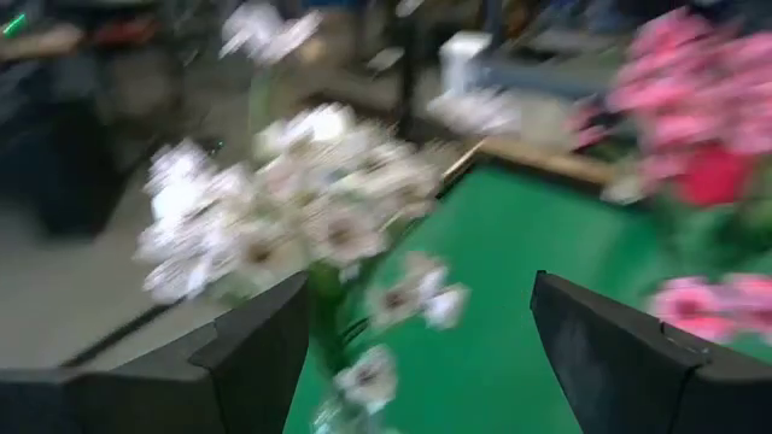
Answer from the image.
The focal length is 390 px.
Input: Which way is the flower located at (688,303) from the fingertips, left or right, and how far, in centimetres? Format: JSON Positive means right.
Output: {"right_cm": 16.2}
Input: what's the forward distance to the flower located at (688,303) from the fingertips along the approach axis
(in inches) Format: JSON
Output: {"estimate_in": 3.9}
